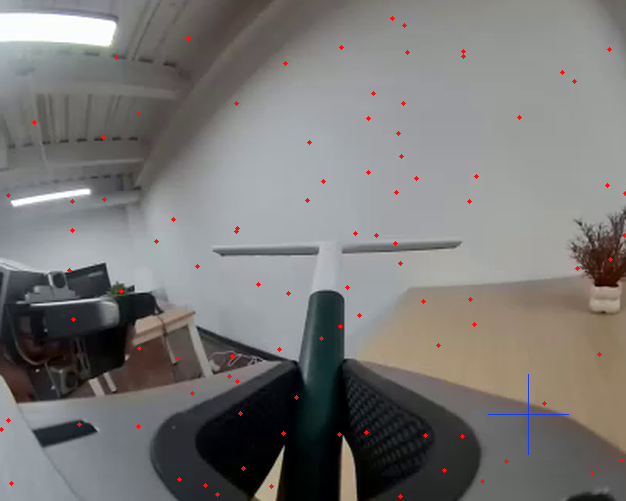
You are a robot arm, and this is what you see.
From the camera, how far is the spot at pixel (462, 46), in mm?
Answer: 649 millimetres
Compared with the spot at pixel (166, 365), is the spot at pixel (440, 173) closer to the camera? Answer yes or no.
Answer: Yes
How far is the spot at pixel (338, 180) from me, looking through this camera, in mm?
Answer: 1171 millimetres
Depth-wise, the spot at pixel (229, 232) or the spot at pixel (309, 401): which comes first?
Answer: The spot at pixel (309, 401)
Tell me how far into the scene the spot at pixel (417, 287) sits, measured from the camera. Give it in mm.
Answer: 1028 millimetres
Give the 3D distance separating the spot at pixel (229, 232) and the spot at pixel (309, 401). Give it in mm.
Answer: 1925 millimetres
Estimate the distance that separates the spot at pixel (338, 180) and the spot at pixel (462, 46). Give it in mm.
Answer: 833 millimetres
